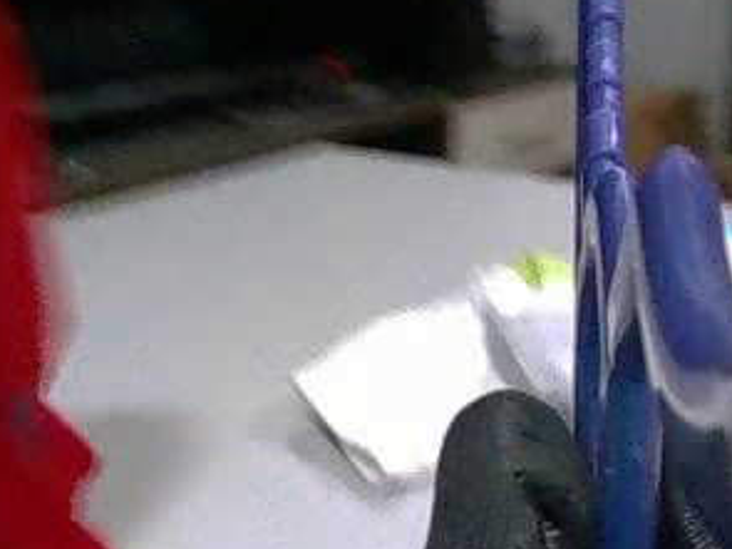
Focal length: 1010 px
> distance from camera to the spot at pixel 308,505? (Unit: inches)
17.1 in
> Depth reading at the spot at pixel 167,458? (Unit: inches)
19.0 in
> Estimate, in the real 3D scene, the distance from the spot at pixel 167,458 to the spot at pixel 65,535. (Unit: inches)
4.1 in
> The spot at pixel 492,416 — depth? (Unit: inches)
3.3 in
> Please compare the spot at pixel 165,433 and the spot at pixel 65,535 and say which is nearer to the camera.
The spot at pixel 65,535
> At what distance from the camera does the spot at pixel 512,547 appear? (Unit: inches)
2.6 in
